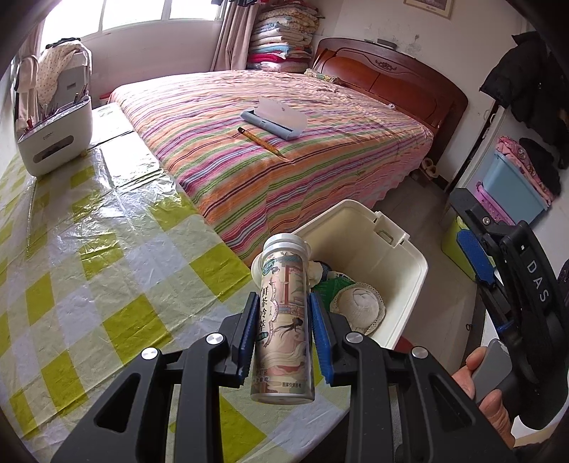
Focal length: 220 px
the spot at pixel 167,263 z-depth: 20 cm
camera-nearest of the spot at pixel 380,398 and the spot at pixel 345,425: the spot at pixel 380,398
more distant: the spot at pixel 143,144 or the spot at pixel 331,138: the spot at pixel 331,138
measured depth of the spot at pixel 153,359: 6 cm
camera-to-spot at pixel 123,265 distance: 19 cm
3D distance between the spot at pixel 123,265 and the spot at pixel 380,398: 25 cm
